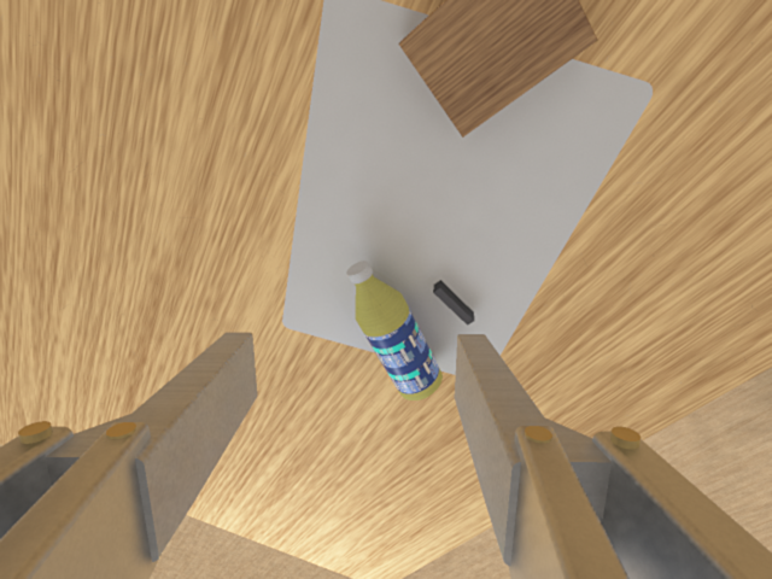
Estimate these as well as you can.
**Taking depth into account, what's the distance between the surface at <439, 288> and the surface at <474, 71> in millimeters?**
255 millimetres

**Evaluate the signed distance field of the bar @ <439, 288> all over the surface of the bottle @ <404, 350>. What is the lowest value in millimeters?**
37 millimetres

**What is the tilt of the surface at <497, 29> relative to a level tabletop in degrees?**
0°

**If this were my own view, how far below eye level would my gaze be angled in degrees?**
53°

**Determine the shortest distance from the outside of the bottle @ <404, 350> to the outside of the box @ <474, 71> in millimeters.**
185 millimetres

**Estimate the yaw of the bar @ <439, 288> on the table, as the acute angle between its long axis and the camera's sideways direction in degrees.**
45°

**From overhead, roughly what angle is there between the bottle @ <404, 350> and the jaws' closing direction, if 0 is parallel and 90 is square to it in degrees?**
66°

